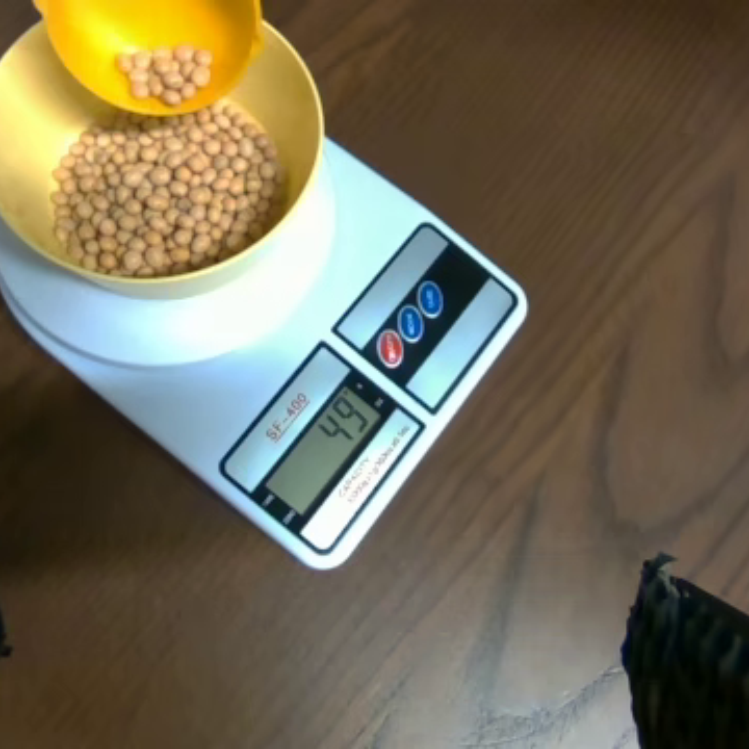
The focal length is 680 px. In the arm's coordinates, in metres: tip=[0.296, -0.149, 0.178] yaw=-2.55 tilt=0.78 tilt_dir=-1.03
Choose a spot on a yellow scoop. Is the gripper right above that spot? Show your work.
Yellow scoop: pixel (155, 53)
Where the gripper would land: (293, 608)
Gap right in the picture ≈ -0.059 m
Gap up in the picture ≈ 0.202 m
Picture right, in the arm's axes = (cos(yaw), sin(yaw)) = (cos(-2.55), sin(-2.55)) = (-0.830, -0.558)
Picture up, in the arm's axes = (-sin(yaw), cos(yaw)) = (0.558, -0.830)
Move = gap right × picture right + gap up × picture up = -0.059 × (-0.830, -0.558) + 0.202 × (0.558, -0.830) = (0.162, -0.135) m
Target = tip + move = (0.296, -0.149) + (0.162, -0.135) = (0.458, -0.284) m
Distance to move = √(0.162² + (-0.135)²) = 0.211 m
Lined up (within 0.02 m)? 0.211 ≥ 0.02, so no
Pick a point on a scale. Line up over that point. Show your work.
Scale: pixel (273, 365)
Where the gripper would land: (293, 608)
Gap right in the picture ≈ -0.010 m
Gap up in the picture ≈ 0.094 m
Picture right, in the arm's axes = (cos(yaw), sin(yaw)) = (cos(-2.55), sin(-2.55)) = (-0.830, -0.558)
Picture up, in the arm's axes = (-sin(yaw), cos(yaw)) = (0.558, -0.830)
Move = gap right × picture right + gap up × picture up = -0.010 × (-0.830, -0.558) + 0.094 × (0.558, -0.830) = (0.061, -0.072) m
Target = tip + move = (0.296, -0.149) + (0.061, -0.072) = (0.357, -0.221) m
Distance to move = √(0.061² + (-0.072)²) = 0.094 m
Lined up already (within 0.02 m)? 0.094 ≥ 0.02, so no
